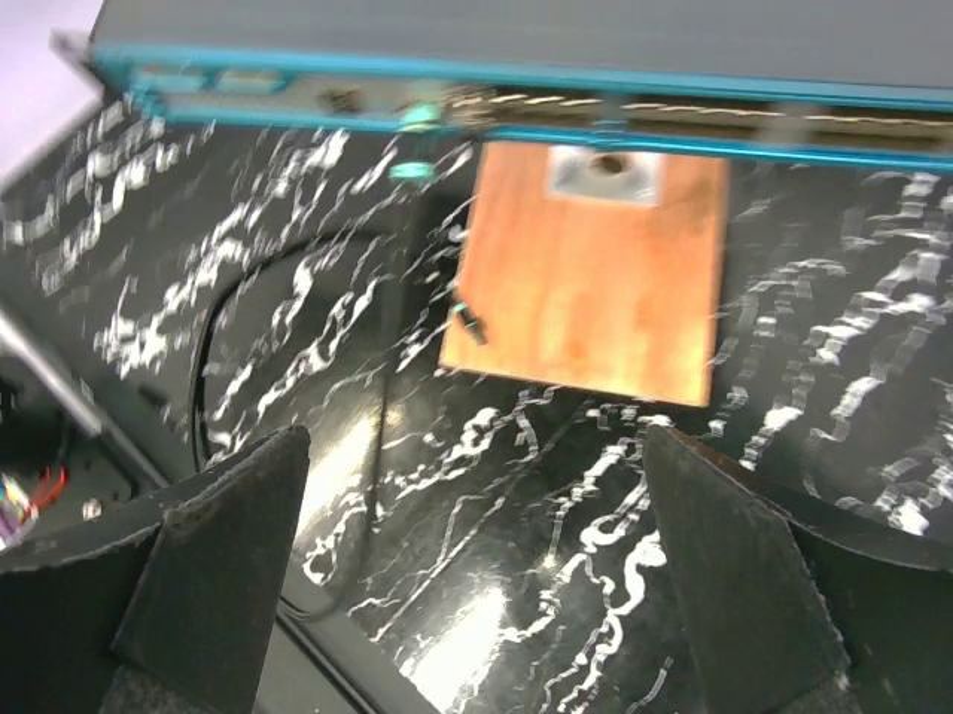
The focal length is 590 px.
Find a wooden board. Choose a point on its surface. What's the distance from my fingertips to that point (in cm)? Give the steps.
Where the fingertips would meet: at (475, 439), depth ~ 14.9 cm
Wooden board: at (594, 283), depth ~ 51.0 cm
Ahead = object depth - fingertip depth = 51.0 - 14.9 = 36.1 cm
Right of the fingertips ~ 10.0 cm
Down from the fingertips ~ -8.9 cm
Total distance = sqrt(ahead**2 + right**2 + down**2) = sqrt(36.1**2 + 10.0**2 + (-8.9)**2) = 38.5 cm
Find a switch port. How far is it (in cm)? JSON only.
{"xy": [447, 107], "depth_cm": 23.6}
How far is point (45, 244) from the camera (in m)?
0.571
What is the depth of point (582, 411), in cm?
49.6
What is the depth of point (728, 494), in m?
0.099
